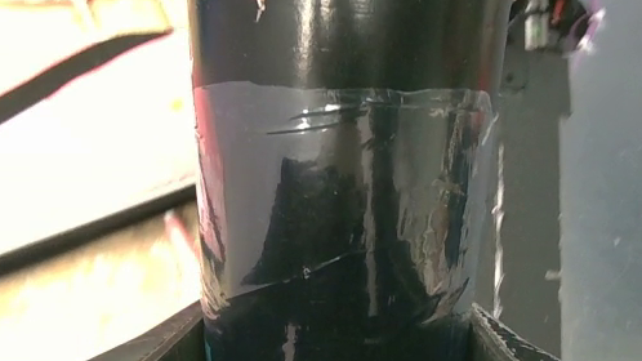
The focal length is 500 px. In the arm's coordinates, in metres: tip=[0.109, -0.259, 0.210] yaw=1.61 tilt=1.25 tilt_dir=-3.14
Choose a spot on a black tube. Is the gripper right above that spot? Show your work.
Black tube: pixel (347, 79)
Spot straight below the gripper: (340, 307)
Gap right in the image ≈ -0.004 m
Gap up in the image ≈ 0.017 m
Image right, in the arm's axes = (cos(yaw), sin(yaw)) = (cos(1.61), sin(1.61)) = (-0.039, 0.999)
Image up, in the arm's axes = (-sin(yaw), cos(yaw)) = (-0.999, -0.039)
Move = gap right × image right + gap up × image up = -0.004 × (-0.039, 0.999) + 0.017 × (-0.999, -0.039) = (-0.017, -0.005) m
Target = tip + move = (0.109, -0.259) + (-0.017, -0.005) = (0.092, -0.264) m
Length of the move = √((-0.017)² + (-0.005)²) = 0.018 m
Lined up (within 0.02 m)? 0.018 < 0.02, so yes
